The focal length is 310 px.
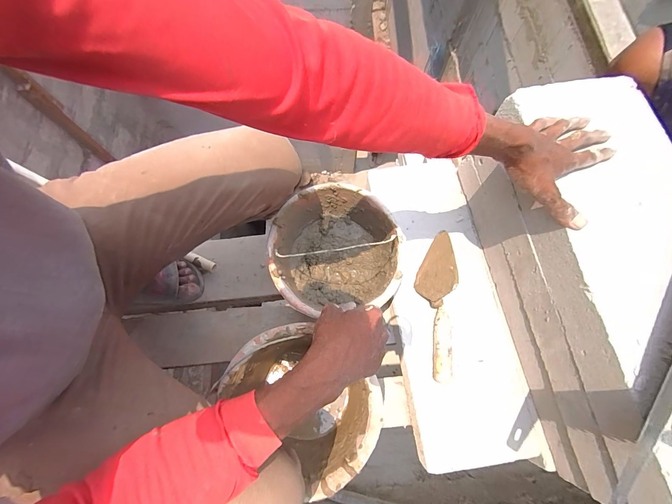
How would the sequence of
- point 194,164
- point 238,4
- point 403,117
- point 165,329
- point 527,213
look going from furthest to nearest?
point 165,329
point 527,213
point 194,164
point 403,117
point 238,4

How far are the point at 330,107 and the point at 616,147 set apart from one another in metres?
0.459

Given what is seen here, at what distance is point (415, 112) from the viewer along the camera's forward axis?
0.917ft

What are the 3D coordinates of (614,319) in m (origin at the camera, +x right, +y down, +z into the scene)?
(0.339, 0.082, 0.373)

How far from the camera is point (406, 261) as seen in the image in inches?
25.38

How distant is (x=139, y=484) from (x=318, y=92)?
361 mm

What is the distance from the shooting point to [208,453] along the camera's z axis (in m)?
0.278

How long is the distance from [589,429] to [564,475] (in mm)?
148

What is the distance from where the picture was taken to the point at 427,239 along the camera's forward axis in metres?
0.649

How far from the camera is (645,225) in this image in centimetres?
41.0

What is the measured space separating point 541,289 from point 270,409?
43.3cm

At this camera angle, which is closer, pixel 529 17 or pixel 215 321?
pixel 215 321

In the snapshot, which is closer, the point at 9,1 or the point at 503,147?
the point at 9,1

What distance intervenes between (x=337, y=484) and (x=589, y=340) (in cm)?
40.7

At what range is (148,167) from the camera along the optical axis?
42.6 cm

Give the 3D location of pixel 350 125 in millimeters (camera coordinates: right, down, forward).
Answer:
(12, -112, 269)

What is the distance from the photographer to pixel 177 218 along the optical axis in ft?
1.437

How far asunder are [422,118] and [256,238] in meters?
0.537

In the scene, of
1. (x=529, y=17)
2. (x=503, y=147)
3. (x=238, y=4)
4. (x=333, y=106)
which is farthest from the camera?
(x=529, y=17)

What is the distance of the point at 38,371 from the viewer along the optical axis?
26.7 centimetres

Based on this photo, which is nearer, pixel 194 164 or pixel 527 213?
pixel 194 164

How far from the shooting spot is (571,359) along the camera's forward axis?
43.4 centimetres

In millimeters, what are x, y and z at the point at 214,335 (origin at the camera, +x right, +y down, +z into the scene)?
(-268, 183, 673)
